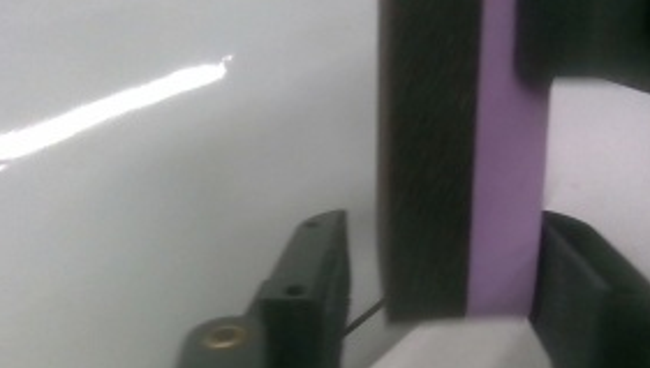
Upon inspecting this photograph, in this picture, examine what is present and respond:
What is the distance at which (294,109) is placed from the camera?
0.213 metres

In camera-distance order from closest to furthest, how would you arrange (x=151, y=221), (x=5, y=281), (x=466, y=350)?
(x=5, y=281), (x=151, y=221), (x=466, y=350)

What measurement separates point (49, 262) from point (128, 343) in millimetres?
34

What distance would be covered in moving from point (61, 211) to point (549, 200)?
265mm

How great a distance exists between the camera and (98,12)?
0.608 ft

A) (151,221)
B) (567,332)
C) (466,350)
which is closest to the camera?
(567,332)

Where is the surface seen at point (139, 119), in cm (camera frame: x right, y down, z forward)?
(-6.2, -2.2, 18.3)

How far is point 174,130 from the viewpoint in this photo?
0.187 metres

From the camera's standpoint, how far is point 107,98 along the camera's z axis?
0.179 metres

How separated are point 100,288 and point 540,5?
0.149 meters

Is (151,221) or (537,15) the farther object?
(151,221)

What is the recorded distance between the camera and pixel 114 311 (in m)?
0.165

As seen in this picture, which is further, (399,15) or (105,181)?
(105,181)

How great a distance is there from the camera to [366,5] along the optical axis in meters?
0.245

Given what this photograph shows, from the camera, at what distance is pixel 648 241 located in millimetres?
270

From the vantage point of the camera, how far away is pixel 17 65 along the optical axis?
0.557 ft

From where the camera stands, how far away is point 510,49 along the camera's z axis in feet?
0.267

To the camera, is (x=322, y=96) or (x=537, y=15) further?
(x=322, y=96)

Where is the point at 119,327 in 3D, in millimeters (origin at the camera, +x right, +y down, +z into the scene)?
(-64, 46, 165)

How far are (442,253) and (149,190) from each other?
11.9 centimetres

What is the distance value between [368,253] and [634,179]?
8.74 inches

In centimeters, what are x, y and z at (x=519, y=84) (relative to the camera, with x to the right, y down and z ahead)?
(3.3, -1.7, 8.3)
